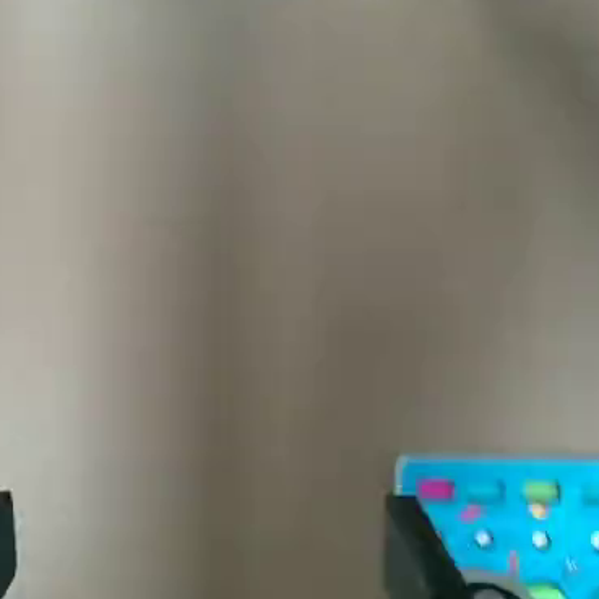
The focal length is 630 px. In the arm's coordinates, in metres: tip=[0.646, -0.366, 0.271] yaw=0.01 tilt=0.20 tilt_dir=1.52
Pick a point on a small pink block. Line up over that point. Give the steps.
Small pink block: at (434, 489)
Spot straight below the gripper: (226, 402)
Error right in the image: about 0.138 m
Error up in the image: about -0.058 m
Image right, in the arm's axes = (cos(yaw), sin(yaw)) = (cos(0.01), sin(0.01)) = (1.000, 0.010)
Image up, in the arm's axes = (-sin(yaw), cos(yaw)) = (-0.010, 1.000)
Move = error right * image right + error up * image up = 0.138 * (1.000, 0.010) + (-0.058) * (-0.010, 1.000) = (0.139, -0.057) m
New position = tip + move = (0.646, -0.366) + (0.139, -0.057) = (0.785, -0.423) m
Length of the move = sqrt(0.139^2 + (-0.057)^2) = 0.150 m
Lined up before the move (within 0.02 m)? 0.150 >= 0.02, so no
